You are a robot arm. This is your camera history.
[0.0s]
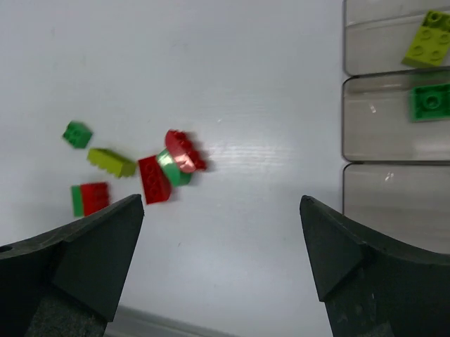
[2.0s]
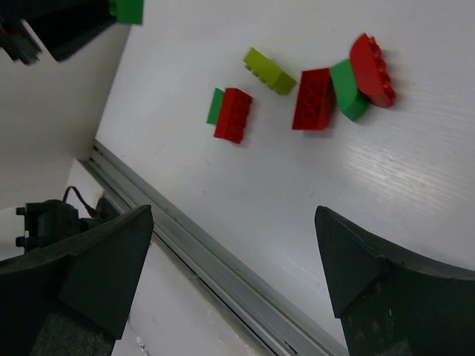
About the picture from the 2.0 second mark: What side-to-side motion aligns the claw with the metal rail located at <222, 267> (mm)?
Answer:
left 21
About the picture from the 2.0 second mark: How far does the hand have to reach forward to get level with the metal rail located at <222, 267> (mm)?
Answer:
67
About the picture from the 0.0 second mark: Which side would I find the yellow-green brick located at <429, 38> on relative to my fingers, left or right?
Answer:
right
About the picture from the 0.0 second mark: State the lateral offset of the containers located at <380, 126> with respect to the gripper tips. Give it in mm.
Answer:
right 166
